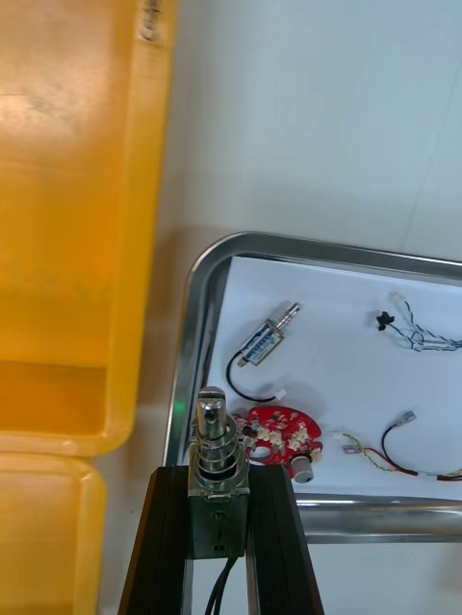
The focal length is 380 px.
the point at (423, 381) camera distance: 12.4in
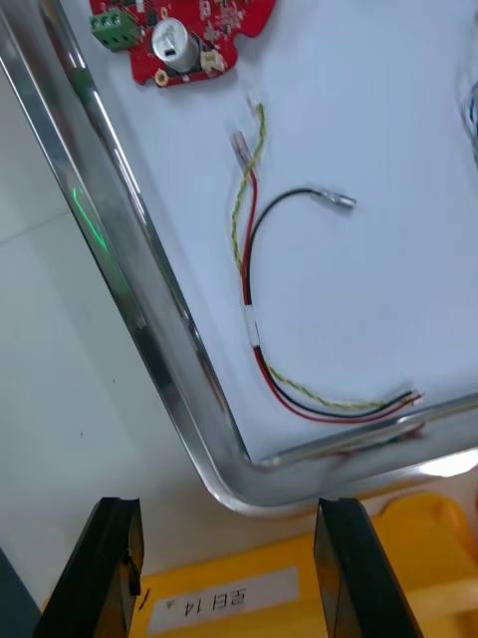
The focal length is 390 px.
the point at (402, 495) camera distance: 9.3in
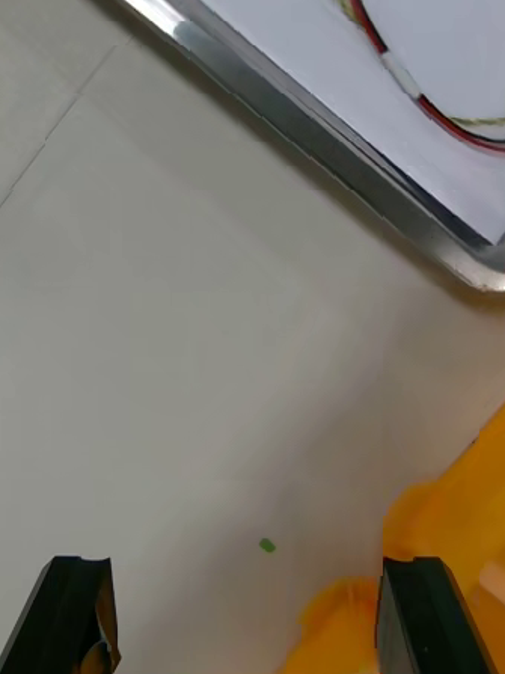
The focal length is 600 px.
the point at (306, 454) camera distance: 11.0in
